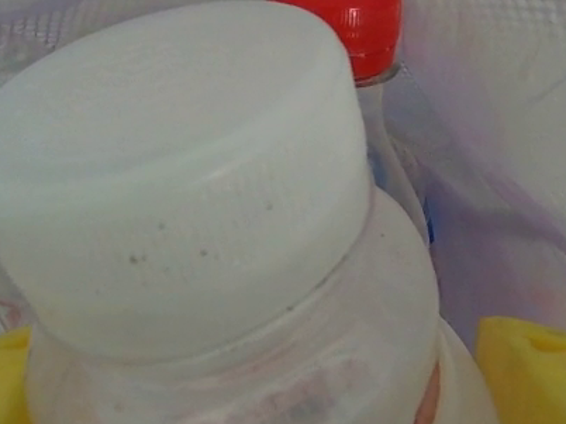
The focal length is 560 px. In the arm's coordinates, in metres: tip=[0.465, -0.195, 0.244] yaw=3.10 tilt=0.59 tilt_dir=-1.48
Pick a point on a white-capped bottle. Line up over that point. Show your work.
White-capped bottle: pixel (166, 206)
Going straight down, the gripper lands at: (288, 346)
Gap right in the image ~ -0.008 m
Gap up in the image ~ 0.023 m
Image right, in the arm's axes = (cos(yaw), sin(yaw)) = (cos(3.10), sin(3.10)) = (-0.999, 0.042)
Image up, in the arm's axes = (-sin(yaw), cos(yaw)) = (-0.042, -0.999)
Move = gap right * image right + gap up * image up = -0.008 * (-0.999, 0.042) + 0.023 * (-0.042, -0.999) = (0.007, -0.023) m
Target = tip + move = (0.465, -0.195) + (0.007, -0.023) = (0.472, -0.218) m
Length of the move = sqrt(0.007**2 + (-0.023)**2) = 0.024 m
Lined up already (within 0.02 m)? 0.024 >= 0.02, so no
